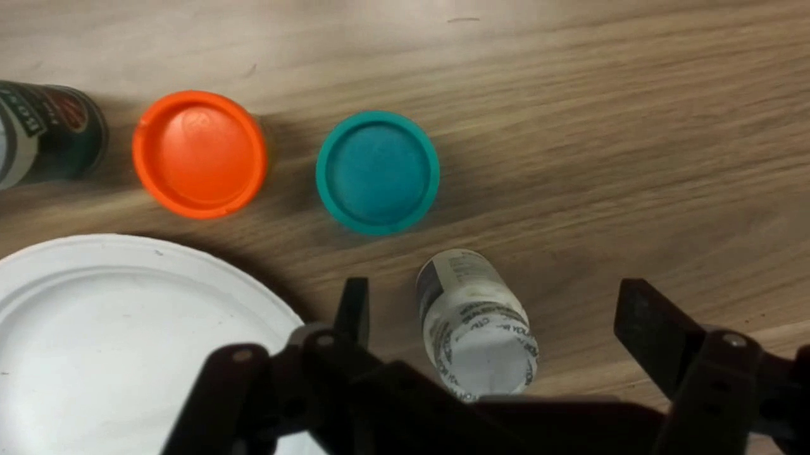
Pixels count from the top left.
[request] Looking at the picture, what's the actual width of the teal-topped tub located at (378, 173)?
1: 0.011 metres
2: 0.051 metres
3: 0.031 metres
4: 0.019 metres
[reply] 2
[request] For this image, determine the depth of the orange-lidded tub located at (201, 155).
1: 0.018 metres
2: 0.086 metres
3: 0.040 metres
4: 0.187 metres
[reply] 4
